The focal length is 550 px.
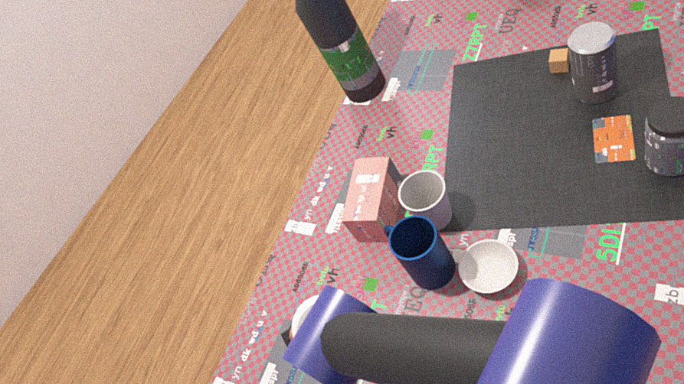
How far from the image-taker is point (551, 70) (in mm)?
971

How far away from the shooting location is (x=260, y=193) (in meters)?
2.339

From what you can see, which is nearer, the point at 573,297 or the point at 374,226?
the point at 573,297

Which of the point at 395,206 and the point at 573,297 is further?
the point at 395,206

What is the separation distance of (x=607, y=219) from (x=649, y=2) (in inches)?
17.42

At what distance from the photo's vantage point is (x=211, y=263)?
88.08 inches

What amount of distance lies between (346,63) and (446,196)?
0.354 m

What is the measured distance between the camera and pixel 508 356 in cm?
26.4

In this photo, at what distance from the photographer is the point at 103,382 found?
2.136 metres

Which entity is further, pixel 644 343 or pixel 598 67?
pixel 598 67

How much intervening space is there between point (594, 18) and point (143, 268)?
2.015 metres

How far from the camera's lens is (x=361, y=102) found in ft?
3.727

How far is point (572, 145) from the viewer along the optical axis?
881mm

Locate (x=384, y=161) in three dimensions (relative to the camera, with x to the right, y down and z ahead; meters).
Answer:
(0.072, -0.052, 0.926)

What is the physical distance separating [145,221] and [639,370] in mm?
2523

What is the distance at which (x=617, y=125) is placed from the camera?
86.6 centimetres

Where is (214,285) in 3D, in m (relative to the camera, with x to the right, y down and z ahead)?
(-0.501, 0.368, 2.169)
